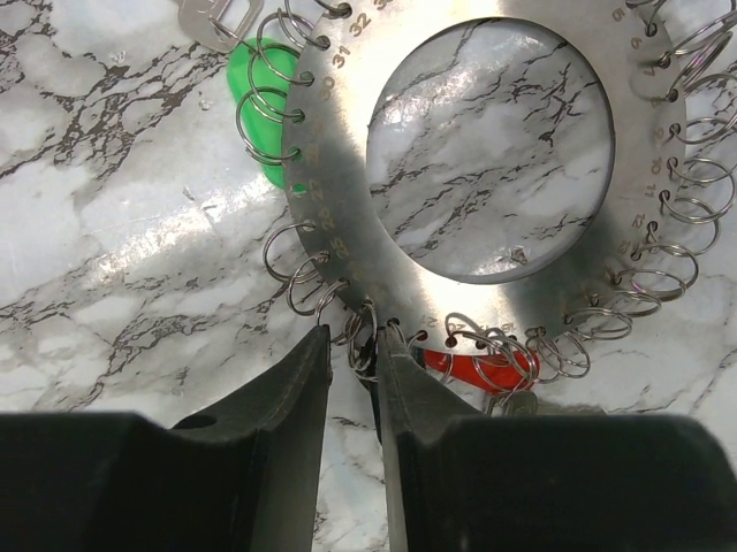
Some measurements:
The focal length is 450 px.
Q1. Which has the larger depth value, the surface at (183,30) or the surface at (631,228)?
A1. Farther: the surface at (631,228)

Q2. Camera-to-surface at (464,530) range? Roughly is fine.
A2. Approximately 30 mm.

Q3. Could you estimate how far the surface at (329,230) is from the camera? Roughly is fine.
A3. Looks like 152 mm.

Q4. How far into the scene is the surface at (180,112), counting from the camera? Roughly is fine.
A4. Estimated at 145 mm.

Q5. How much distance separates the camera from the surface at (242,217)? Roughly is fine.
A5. Maybe 155 mm.

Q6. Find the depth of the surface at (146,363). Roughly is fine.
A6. 165 mm from the camera.

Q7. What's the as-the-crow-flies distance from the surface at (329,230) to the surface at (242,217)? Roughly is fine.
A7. About 31 mm.

